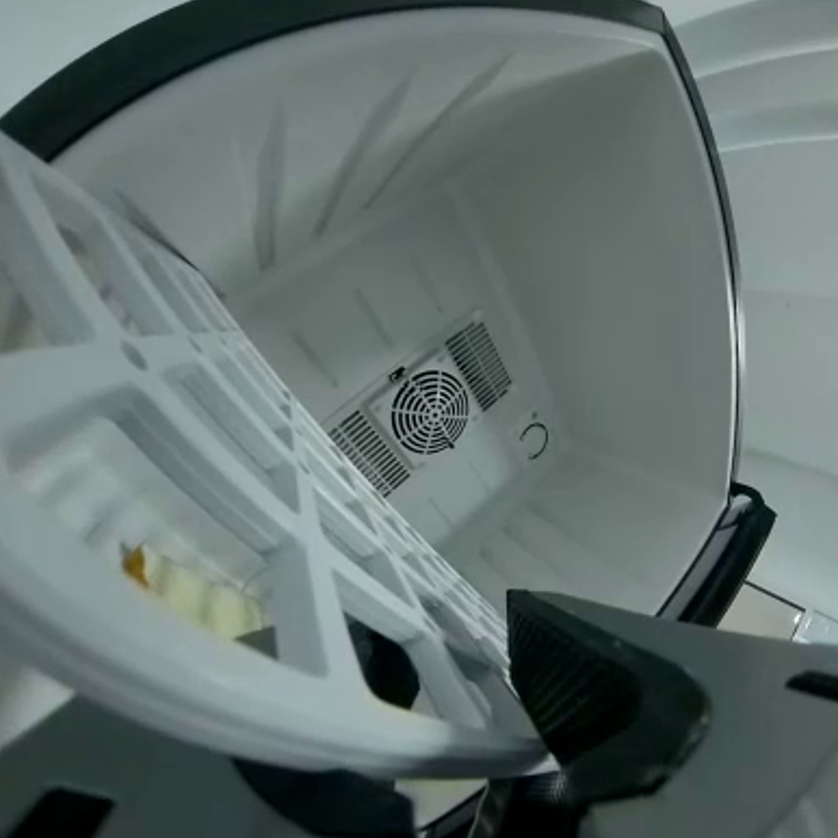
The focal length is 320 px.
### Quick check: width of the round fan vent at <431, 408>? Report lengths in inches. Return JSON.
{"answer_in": 3.2}

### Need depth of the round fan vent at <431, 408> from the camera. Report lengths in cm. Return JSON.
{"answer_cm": 30.8}

